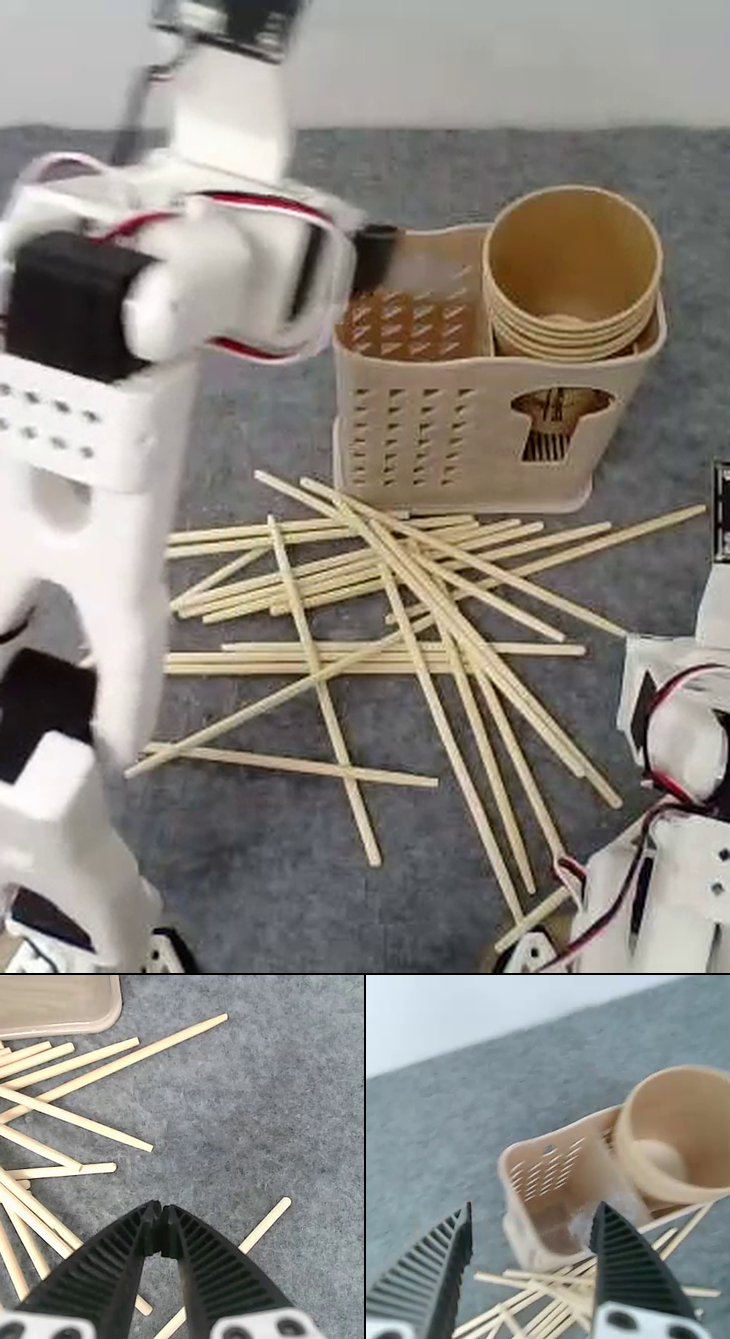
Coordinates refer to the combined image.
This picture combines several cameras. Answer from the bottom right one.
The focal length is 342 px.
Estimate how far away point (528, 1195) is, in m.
0.31
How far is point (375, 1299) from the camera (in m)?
0.08
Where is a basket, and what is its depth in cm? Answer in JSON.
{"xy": [557, 1195], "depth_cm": 34.6}
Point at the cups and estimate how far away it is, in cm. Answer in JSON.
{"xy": [682, 1130], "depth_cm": 24.3}
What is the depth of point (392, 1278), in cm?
9.1
